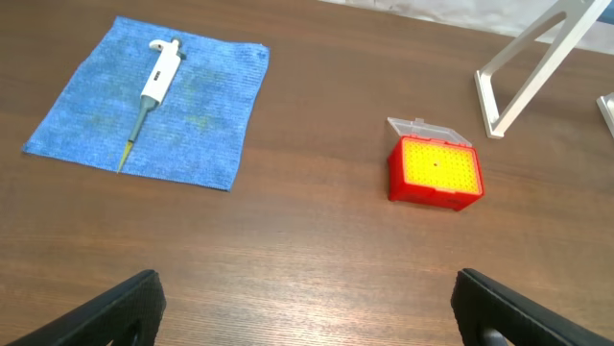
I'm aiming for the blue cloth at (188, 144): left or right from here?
The side of the gripper that the blue cloth at (188, 144) is on is the left.
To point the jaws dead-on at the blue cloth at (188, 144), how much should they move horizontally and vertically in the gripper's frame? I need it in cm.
The sideways and vertical offset from the gripper's axis to the blue cloth at (188, 144) is 19.9 centimeters left and 10.2 centimeters down.
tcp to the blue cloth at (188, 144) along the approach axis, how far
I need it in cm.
Measured along the approach axis, the fingertips are short of the blue cloth at (188, 144) by 37.2 centimeters.
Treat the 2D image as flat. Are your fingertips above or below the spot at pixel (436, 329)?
The fingertips appear above the spot at pixel (436, 329) in the 2D image.
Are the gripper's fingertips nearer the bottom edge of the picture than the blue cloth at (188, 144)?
Yes.
